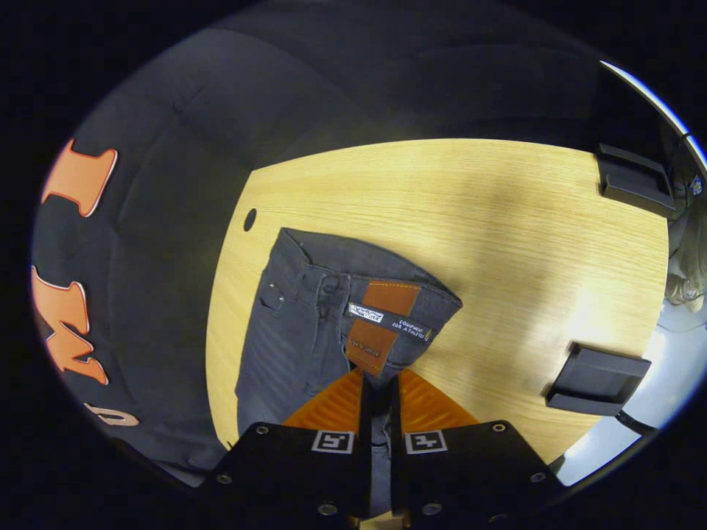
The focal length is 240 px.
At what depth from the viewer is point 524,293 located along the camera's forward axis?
0.456ft

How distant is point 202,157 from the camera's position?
0.429 meters

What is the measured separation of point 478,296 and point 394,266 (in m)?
0.077

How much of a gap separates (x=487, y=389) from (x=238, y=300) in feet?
1.464

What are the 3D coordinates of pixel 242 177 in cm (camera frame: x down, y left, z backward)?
(-26.4, 30.0, -54.3)

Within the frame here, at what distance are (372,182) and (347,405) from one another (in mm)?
258

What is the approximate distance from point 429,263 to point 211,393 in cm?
77.6

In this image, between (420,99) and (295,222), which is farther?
(420,99)

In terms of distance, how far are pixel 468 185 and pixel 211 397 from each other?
88.6cm

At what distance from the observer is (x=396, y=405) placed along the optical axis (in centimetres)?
8.9

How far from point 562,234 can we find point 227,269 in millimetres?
591

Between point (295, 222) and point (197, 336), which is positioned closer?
point (295, 222)

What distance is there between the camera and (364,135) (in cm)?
66.4

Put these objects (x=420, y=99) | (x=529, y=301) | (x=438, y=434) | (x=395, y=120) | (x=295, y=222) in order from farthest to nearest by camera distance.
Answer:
(x=395, y=120)
(x=420, y=99)
(x=295, y=222)
(x=529, y=301)
(x=438, y=434)

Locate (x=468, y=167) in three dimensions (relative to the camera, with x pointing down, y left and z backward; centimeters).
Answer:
(-10.8, -10.7, -19.0)

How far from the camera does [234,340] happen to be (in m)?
0.422

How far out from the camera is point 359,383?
0.370 feet

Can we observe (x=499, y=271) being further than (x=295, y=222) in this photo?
No

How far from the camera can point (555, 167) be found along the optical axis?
0.430ft

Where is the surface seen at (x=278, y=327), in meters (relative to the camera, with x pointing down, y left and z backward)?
(0.095, 0.103, -0.301)

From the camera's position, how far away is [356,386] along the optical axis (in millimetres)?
108

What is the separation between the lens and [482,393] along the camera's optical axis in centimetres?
13.9

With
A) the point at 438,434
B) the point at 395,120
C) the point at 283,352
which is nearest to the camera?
the point at 438,434
